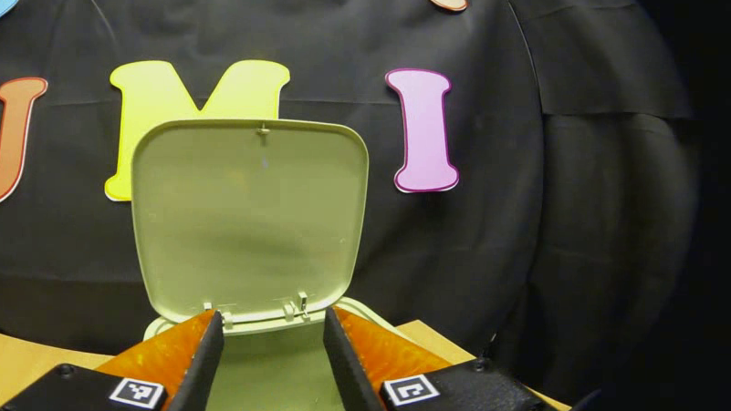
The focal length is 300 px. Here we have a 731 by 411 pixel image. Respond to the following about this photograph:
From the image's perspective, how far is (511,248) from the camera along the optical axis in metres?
0.691

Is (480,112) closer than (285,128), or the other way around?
(285,128)

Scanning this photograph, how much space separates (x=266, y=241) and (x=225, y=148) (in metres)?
0.084

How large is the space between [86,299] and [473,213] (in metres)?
0.822

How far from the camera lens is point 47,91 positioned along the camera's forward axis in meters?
0.227

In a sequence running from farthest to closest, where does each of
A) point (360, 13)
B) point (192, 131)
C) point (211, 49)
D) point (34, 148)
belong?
1. point (360, 13)
2. point (211, 49)
3. point (34, 148)
4. point (192, 131)

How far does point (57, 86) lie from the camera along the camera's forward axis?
238 mm

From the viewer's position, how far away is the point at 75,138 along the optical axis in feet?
0.917

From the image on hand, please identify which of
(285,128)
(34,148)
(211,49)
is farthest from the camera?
(211,49)

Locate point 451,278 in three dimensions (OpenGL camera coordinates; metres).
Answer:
(0.217, -0.196, -0.673)

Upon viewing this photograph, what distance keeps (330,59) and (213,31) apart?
26.1cm

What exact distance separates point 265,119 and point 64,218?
42.2 cm

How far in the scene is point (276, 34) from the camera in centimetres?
48.4

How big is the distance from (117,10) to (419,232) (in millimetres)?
835

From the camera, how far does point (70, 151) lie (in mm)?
277

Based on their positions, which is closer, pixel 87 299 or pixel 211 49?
pixel 87 299

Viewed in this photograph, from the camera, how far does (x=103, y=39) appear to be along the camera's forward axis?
27.8 cm

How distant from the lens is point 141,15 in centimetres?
31.4

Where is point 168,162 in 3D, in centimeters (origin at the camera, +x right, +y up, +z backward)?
(-12.5, 3.2, -15.5)

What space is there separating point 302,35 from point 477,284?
0.772 m

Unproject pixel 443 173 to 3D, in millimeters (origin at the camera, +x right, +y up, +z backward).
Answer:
(163, 70, -580)

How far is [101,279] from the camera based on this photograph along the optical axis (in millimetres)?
319

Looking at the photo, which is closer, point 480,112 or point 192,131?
point 192,131
